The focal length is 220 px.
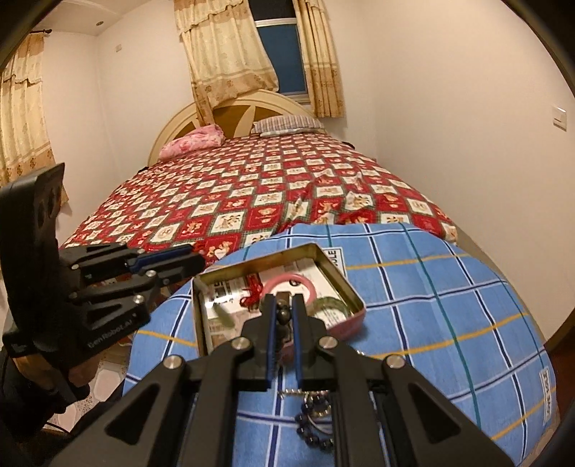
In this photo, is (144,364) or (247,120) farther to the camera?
(247,120)

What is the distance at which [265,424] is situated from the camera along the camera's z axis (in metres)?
0.174

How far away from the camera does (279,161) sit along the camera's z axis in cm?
100.2

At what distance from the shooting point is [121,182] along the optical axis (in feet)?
6.883

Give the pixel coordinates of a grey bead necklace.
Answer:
(284,316)

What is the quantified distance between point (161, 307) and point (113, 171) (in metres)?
2.659

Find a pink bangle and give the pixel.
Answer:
[288, 282]

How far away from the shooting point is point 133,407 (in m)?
0.041

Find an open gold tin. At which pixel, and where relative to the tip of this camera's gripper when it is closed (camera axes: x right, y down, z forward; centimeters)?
(345, 284), offset (8.3, 1.4, 14.4)

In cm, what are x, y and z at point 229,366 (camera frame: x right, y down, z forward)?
(-1.7, 4.0, 6.3)

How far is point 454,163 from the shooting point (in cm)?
104.5

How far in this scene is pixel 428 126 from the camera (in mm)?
1190

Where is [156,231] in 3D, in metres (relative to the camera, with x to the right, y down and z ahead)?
(-0.361, -0.042, 0.568)

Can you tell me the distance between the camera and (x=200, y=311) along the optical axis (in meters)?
0.290

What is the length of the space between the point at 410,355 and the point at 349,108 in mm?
2398

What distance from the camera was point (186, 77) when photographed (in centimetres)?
157.0

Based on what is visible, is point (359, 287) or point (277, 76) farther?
point (277, 76)

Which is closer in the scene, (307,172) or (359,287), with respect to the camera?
(359,287)

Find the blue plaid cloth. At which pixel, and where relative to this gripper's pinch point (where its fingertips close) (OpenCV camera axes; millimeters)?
(449,305), offset (243, 50, 110)

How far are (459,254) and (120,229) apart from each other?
3.203ft

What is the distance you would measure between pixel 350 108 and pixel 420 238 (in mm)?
2171

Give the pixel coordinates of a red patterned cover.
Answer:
[270, 180]
